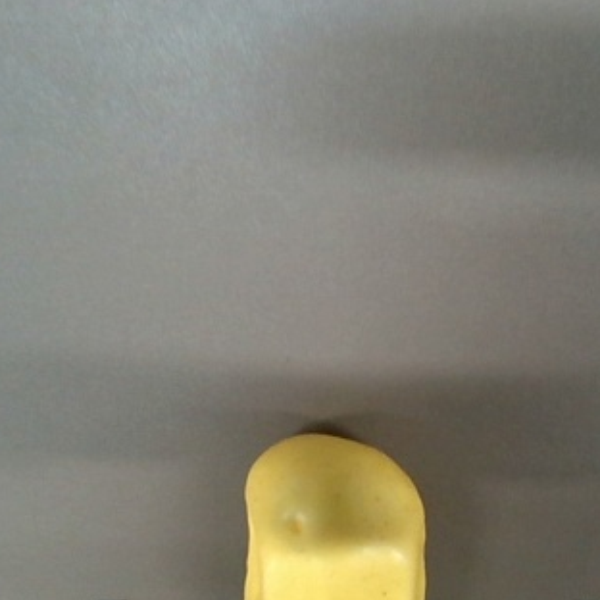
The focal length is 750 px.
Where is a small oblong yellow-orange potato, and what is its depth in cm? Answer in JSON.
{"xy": [337, 510], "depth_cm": 18.7}
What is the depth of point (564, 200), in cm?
19.1
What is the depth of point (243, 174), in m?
0.190
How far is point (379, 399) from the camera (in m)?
0.214
